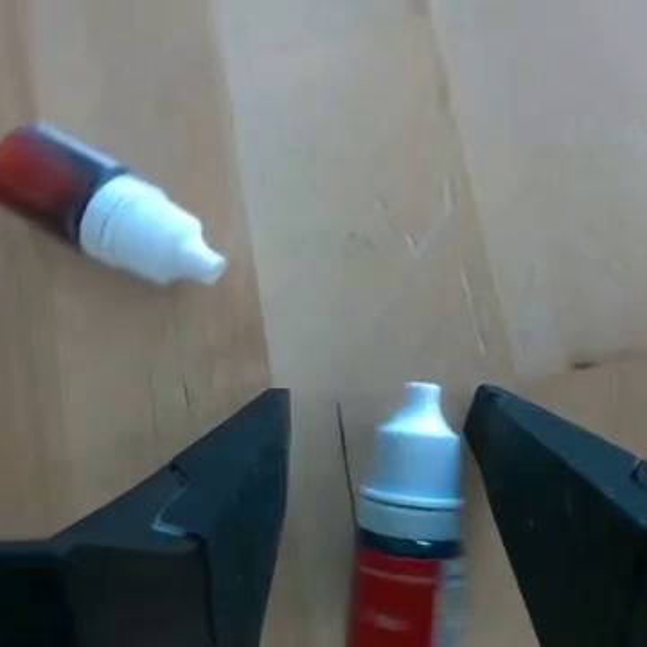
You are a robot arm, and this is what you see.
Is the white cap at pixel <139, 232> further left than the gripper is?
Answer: yes
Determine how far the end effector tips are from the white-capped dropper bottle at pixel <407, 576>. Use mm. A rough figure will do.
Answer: About 33 mm.
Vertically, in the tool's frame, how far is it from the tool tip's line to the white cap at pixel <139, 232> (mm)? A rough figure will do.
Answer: 36 mm up relative to the gripper axis.
